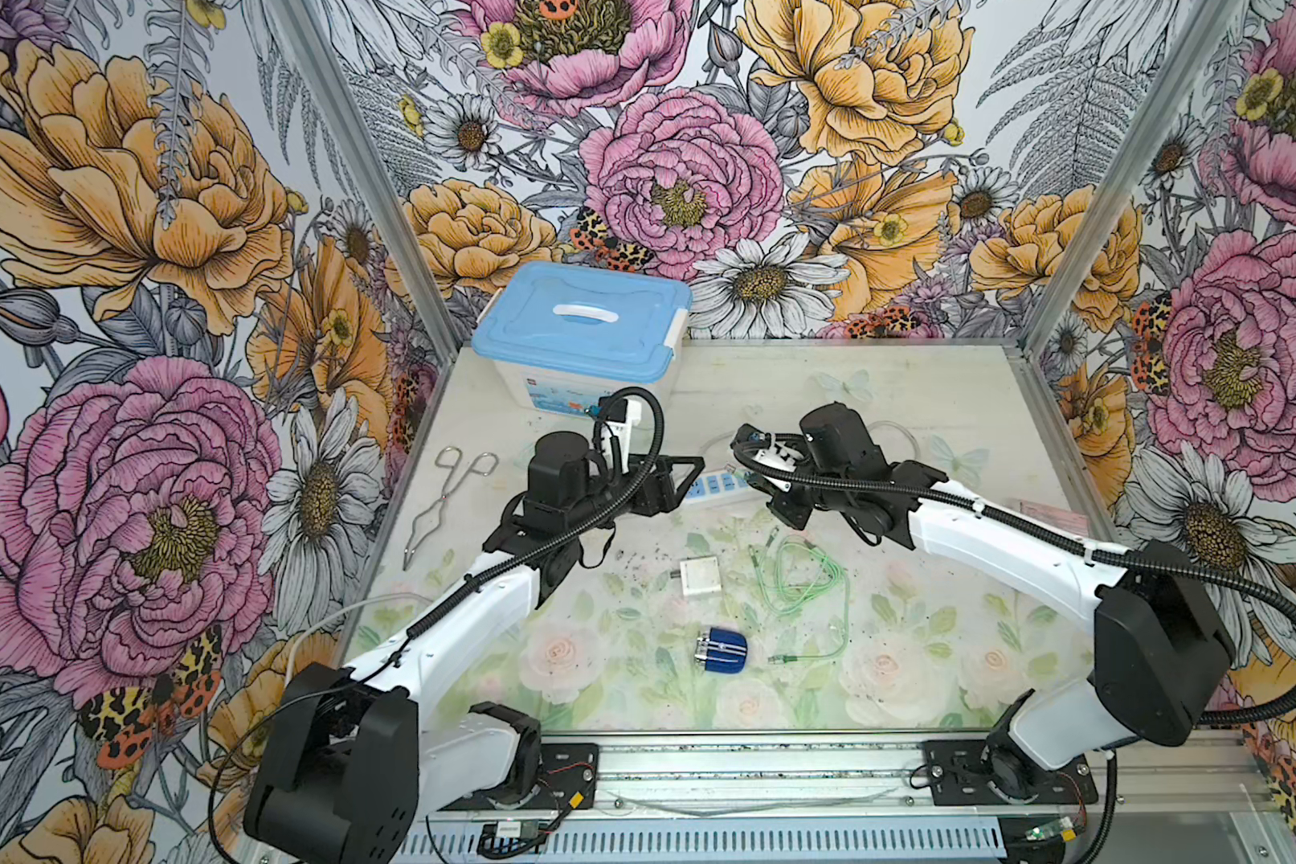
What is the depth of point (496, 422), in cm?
111.4
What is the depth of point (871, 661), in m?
0.849
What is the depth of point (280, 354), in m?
0.788
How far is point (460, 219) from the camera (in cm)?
106.2
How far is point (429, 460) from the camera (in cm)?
106.1
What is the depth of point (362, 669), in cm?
44.8
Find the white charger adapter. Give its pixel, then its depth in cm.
(700, 575), 89.1 cm
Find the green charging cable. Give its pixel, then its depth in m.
(792, 573), 0.928 m
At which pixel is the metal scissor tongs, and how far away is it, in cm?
(450, 456), 106.6 cm
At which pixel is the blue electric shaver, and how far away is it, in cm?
(718, 649), 82.2 cm
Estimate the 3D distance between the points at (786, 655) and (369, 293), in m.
0.862
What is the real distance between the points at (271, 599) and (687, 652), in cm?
53.8
